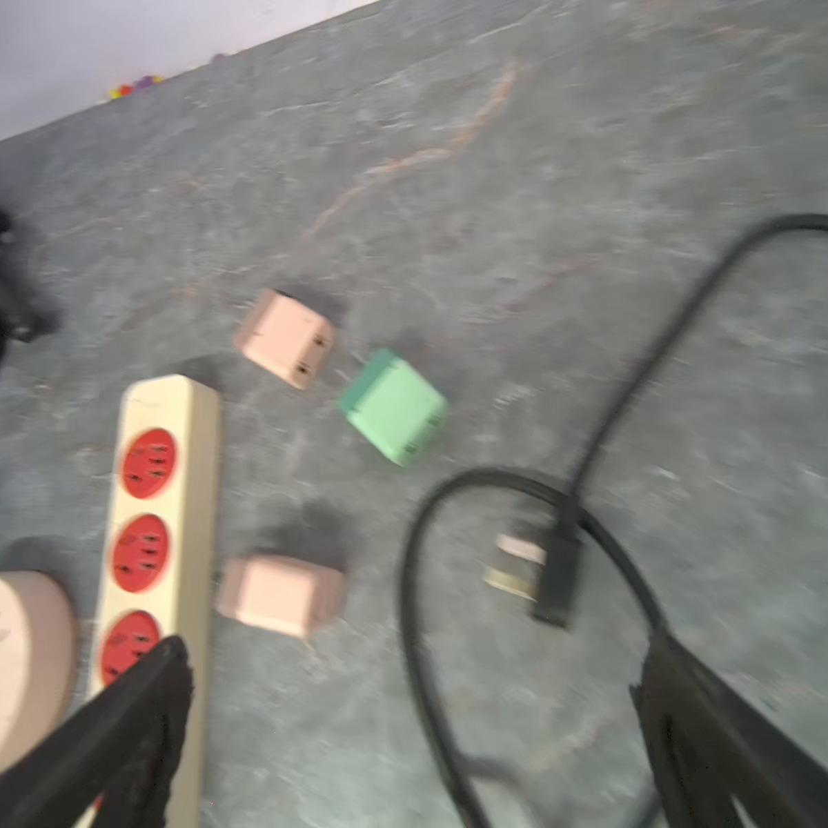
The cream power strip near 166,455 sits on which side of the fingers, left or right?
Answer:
Left.
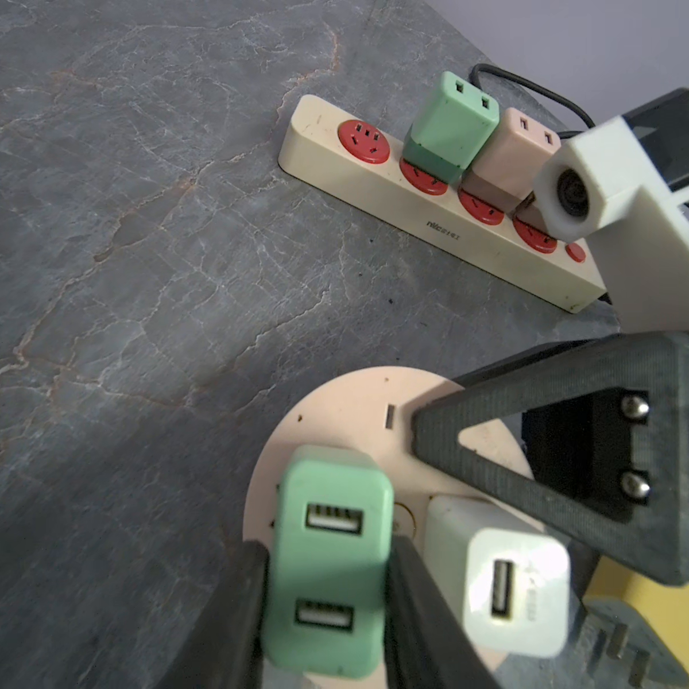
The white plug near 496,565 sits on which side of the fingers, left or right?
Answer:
Right.
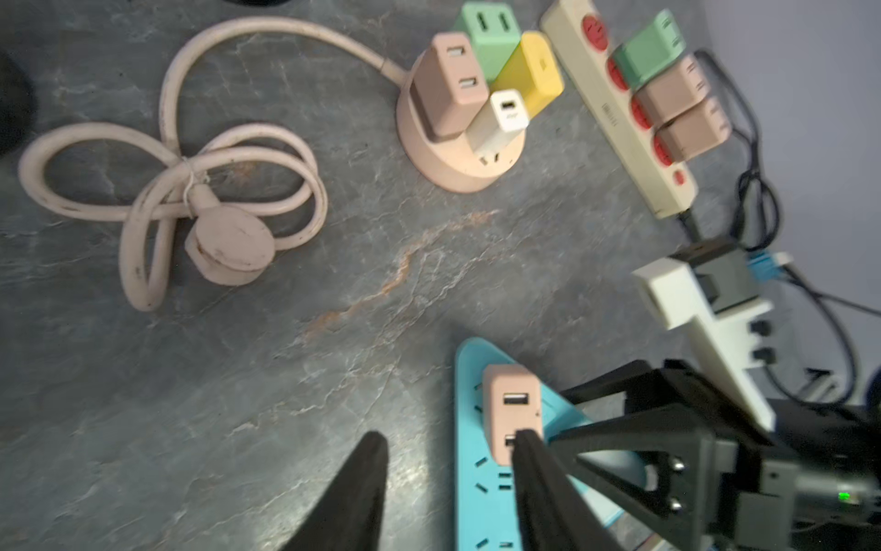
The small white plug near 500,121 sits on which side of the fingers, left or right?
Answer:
Right.
